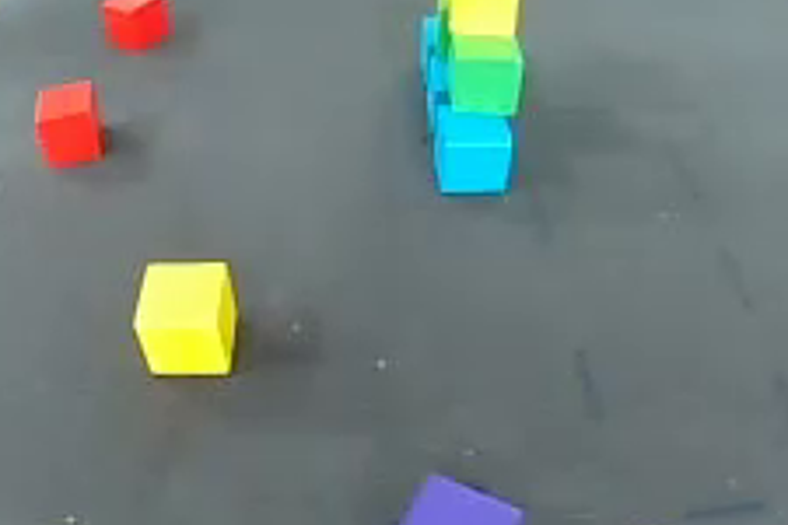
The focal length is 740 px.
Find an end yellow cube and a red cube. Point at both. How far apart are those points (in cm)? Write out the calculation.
End yellow cube: at (190, 313), depth ≈ 24.9 cm
Red cube: at (134, 15), depth ≈ 41.7 cm
Offset in the image plane ≈ 19.8 cm
Depth offset = 41.7 - 24.9 = 16.8 cm
Straight-line distance = √(offset in the image plane² + depth offset²) = √(19.8² + 16.8²) = 26.0 cm
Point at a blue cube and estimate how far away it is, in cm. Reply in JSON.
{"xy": [471, 141], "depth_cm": 31.8}
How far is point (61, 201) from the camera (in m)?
0.34
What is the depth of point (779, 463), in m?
0.24
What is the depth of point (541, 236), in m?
0.32
